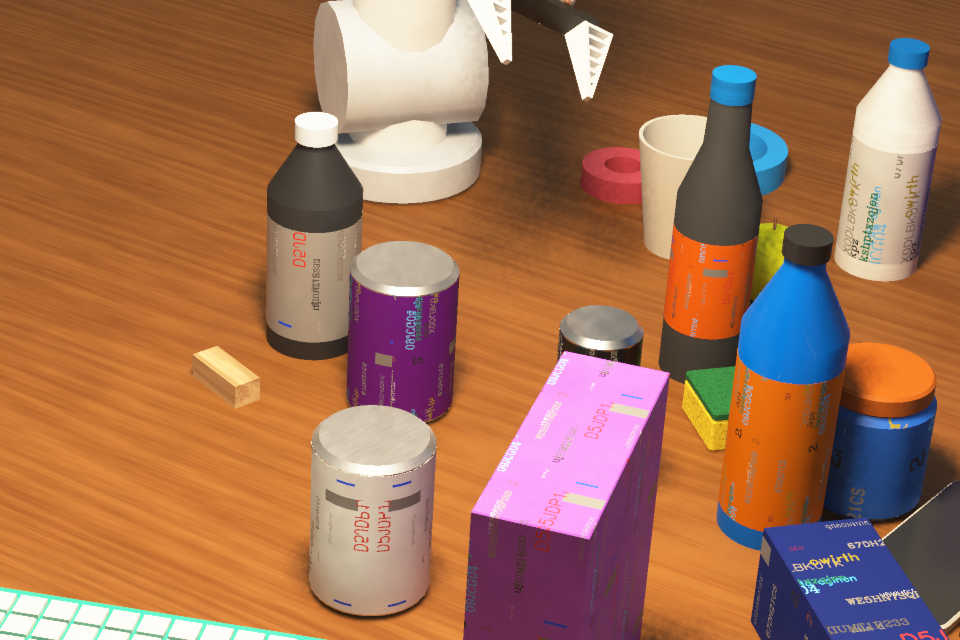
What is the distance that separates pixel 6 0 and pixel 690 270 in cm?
89.0

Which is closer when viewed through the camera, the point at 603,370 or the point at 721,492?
the point at 603,370

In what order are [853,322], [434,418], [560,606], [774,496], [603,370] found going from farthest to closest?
[853,322] → [434,418] → [774,496] → [603,370] → [560,606]

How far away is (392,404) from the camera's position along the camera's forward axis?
59.71 inches

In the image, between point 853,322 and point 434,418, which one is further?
point 853,322

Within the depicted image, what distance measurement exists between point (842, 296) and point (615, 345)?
15.67 inches

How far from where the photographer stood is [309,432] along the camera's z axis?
1.52m

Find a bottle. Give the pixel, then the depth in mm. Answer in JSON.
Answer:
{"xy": [714, 236], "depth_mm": 1537}

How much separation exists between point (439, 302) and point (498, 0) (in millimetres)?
206

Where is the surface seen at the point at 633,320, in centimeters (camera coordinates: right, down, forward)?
(9.7, 0.0, 140.5)

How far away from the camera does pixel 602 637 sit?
1.18 m

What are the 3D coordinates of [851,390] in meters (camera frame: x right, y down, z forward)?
(0.237, 0.045, 1.420)

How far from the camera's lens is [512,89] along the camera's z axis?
2032 mm

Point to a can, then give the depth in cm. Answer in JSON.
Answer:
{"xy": [371, 510], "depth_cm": 130.1}

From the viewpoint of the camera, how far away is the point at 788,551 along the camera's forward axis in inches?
51.39

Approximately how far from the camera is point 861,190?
172.3 centimetres

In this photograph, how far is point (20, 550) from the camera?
54.53 inches

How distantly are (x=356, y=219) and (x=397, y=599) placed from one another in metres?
0.33

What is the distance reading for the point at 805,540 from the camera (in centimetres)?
131.6
